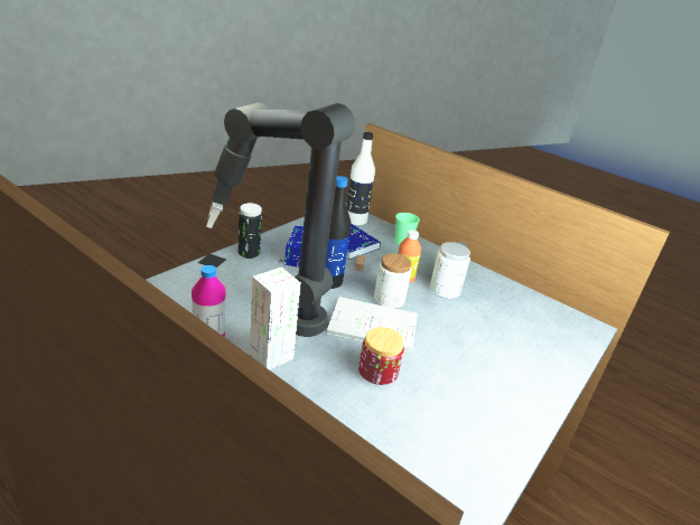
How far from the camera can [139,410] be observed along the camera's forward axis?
2.161ft

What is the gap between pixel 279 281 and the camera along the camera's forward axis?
3.465ft

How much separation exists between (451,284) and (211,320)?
631 mm

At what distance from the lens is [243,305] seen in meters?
1.309

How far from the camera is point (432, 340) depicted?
127.7 cm

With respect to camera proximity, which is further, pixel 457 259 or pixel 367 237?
pixel 367 237

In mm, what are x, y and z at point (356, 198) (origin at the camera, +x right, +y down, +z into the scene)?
(22, -206, 1700)

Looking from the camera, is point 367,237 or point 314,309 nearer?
point 314,309

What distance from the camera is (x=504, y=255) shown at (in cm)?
166.1

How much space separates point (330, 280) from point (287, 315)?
0.569ft

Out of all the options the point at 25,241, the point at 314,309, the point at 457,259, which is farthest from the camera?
the point at 457,259

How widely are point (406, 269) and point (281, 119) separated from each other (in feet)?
1.576

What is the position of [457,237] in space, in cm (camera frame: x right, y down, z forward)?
(35.9, -8.2, 175.0)

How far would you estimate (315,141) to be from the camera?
3.277 ft

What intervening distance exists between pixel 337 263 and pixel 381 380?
370mm

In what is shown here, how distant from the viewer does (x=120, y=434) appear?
2.398ft

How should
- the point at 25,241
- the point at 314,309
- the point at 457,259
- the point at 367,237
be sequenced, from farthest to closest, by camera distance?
the point at 367,237, the point at 457,259, the point at 314,309, the point at 25,241

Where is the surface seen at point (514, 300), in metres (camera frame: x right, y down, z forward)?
(0.462, 0.107, 1.473)

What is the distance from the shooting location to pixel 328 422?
440 millimetres

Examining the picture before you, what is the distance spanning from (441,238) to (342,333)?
0.686 m

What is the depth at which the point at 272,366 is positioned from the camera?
113.1 cm

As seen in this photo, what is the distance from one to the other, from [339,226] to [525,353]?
550 mm

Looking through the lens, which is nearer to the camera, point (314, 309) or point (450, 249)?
point (314, 309)
